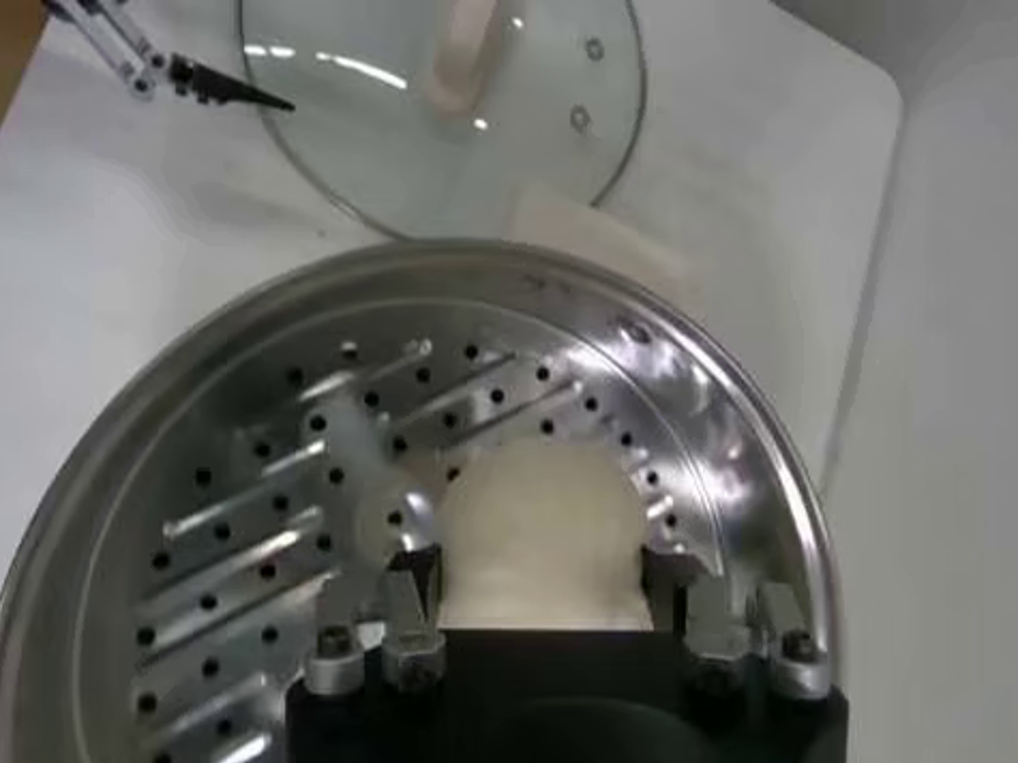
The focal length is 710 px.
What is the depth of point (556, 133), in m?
0.51
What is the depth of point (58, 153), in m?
0.42
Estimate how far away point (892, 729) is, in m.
0.44
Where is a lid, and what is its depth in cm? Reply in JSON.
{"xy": [466, 99], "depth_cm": 46.7}
